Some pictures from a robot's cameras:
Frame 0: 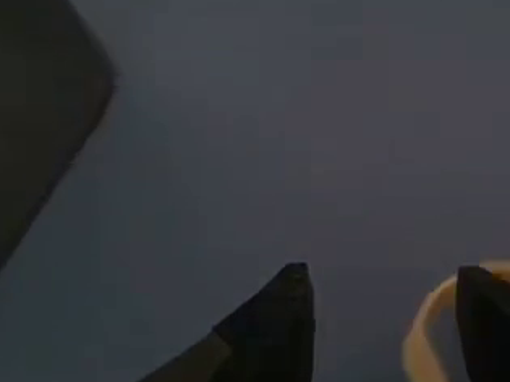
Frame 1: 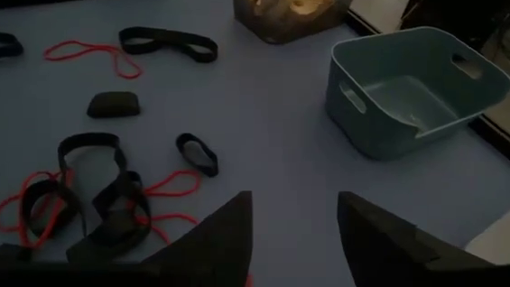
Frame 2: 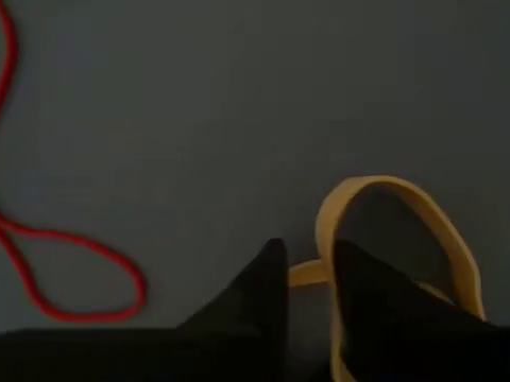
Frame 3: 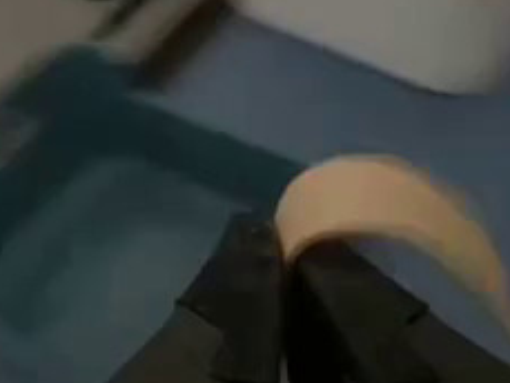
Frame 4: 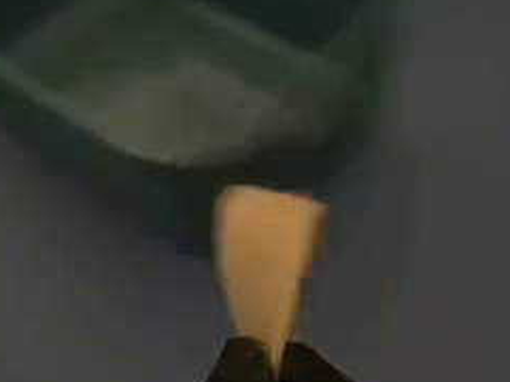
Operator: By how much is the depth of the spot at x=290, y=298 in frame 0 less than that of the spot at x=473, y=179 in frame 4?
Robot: 212 millimeters.
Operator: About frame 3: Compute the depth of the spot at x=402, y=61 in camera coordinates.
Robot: 404 millimeters.
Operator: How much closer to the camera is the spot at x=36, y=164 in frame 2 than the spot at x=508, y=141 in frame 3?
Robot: 237 millimeters.
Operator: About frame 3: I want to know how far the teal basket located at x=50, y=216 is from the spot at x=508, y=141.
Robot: 246 millimeters.
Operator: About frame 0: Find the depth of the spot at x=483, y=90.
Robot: 159 millimeters.
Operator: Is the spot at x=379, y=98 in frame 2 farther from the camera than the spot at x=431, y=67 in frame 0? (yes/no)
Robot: No.
